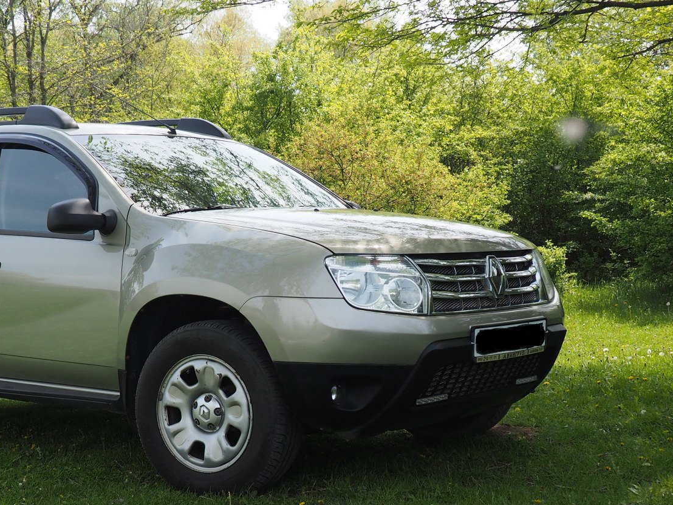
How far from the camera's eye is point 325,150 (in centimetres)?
1579

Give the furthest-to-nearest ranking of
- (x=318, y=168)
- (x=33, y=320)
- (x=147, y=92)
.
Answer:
1. (x=147, y=92)
2. (x=318, y=168)
3. (x=33, y=320)

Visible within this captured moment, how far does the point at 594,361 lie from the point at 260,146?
555 inches

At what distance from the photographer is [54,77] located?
16.1 metres

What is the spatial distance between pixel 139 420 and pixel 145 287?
2.12ft

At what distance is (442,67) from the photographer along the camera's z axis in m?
9.46

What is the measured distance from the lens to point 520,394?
4.62 metres

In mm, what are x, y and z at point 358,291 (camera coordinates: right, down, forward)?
(92, 168, 3879)

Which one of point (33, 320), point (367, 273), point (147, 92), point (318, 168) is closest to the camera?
point (367, 273)

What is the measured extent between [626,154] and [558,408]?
32.2ft

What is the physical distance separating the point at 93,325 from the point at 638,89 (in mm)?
12618

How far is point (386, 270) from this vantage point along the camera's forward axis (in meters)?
3.93

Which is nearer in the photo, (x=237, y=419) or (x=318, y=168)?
(x=237, y=419)

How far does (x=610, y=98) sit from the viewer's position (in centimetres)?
2284

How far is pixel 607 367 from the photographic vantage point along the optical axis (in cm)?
801

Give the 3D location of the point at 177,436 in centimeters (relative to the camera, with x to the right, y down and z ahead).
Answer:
(-76, 88, 420)

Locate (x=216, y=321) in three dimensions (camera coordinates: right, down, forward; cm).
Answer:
(-56, 32, 414)

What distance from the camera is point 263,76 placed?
2277 cm

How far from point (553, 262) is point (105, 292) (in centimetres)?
1443

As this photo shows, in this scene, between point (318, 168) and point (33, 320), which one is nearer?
point (33, 320)

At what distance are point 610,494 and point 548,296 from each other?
105 cm

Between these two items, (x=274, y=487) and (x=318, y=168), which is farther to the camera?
(x=318, y=168)

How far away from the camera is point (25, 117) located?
16.9ft
